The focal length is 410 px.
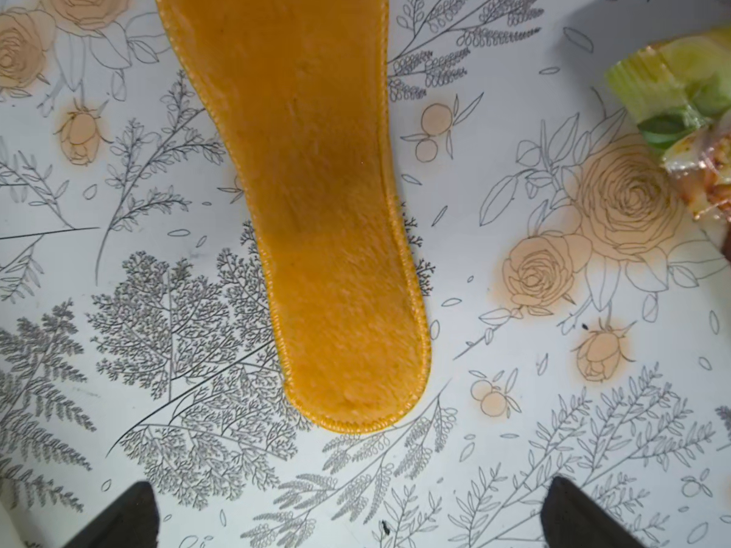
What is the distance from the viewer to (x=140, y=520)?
8.8 cm

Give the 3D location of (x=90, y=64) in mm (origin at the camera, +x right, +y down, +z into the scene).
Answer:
(-106, -75, 152)

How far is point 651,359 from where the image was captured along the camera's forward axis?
0.16m

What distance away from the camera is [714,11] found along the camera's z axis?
14.7 centimetres

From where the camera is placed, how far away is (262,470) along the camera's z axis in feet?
0.57

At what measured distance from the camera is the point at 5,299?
0.17 metres

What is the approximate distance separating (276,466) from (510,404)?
10.1 centimetres

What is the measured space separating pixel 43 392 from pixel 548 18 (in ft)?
0.80

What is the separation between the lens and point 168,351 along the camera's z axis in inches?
6.60

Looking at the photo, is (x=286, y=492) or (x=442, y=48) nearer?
(x=442, y=48)

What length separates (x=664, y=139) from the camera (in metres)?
0.13

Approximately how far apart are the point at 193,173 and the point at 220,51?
0.141ft

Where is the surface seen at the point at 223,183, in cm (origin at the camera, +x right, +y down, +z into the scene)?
(-5.6, -3.3, 15.8)

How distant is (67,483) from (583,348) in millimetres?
226

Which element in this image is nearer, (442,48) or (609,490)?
(442,48)

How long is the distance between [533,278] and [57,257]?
192mm

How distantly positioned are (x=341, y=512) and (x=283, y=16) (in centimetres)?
18.4

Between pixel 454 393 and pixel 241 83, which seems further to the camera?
pixel 454 393

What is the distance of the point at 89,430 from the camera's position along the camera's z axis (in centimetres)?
17.3

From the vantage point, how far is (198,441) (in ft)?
0.57

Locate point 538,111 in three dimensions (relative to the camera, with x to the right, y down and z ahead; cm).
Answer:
(6.3, -5.5, 15.2)
